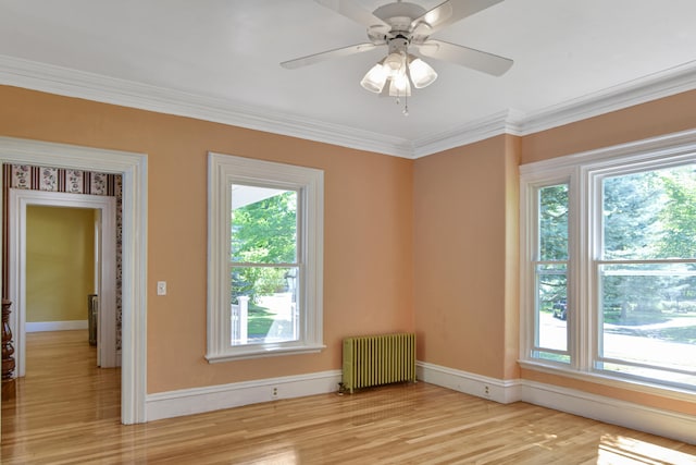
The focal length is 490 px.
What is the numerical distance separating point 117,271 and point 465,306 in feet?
14.4

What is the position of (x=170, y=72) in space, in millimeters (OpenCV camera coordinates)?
(-1366, -1228, 3732)

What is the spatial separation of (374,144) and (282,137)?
3.82 feet

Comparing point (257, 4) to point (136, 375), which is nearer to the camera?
point (257, 4)

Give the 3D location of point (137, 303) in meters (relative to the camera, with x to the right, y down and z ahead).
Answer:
(-1.75, 0.59, 4.05)

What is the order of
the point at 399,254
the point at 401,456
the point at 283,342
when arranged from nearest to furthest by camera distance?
the point at 401,456 < the point at 283,342 < the point at 399,254

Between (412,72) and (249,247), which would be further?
(249,247)

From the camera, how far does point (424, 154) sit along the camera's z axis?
225 inches

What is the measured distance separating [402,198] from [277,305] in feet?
6.54

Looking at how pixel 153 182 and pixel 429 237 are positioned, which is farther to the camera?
pixel 429 237

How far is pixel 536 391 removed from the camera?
15.3ft

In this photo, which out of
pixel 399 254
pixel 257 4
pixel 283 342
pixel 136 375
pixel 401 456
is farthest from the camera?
pixel 399 254

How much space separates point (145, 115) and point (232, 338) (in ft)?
6.96

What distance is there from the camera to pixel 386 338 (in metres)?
5.33

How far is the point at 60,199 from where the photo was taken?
616 cm

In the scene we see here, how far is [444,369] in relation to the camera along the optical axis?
17.5ft

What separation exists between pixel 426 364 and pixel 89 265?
25.8ft

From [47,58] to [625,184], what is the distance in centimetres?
466

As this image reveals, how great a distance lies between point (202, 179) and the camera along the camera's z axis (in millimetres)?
4414

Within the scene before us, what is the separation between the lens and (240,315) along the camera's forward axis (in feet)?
15.2

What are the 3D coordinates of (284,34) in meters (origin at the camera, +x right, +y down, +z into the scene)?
(-0.40, -1.25, 3.07)

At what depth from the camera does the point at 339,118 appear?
488 centimetres

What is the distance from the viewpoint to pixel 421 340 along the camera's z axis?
18.5 ft
